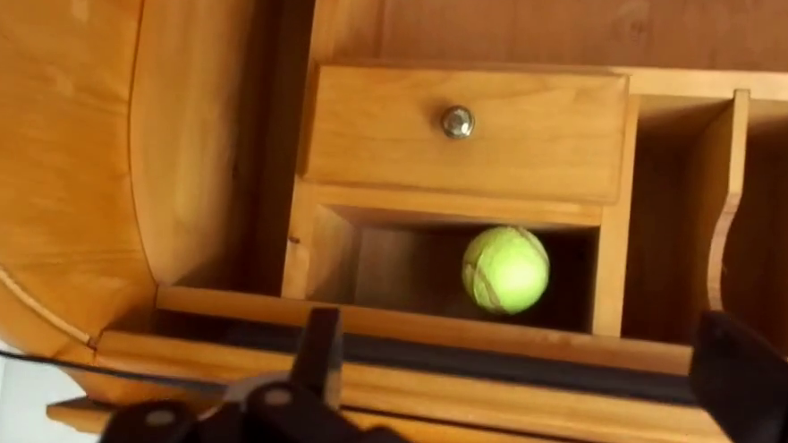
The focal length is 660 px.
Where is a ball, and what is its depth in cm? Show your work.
Position in the image: (506, 269)
Opposite edges: (461, 265), (548, 276)
Size in pixels = √((548 − 461)² + (276 − 265)²) = 88 px
Real size ≈ 6.2 cm
Depth = focal length × real size ÷ size in pixels = 660 × 6.2 ÷ 88 = 46.5 cm
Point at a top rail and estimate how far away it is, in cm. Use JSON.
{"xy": [459, 333], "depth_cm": 44.2}
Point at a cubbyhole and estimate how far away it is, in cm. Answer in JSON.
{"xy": [396, 269], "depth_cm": 58.3}
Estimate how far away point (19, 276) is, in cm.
36.2
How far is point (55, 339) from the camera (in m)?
0.40
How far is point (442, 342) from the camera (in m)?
0.45
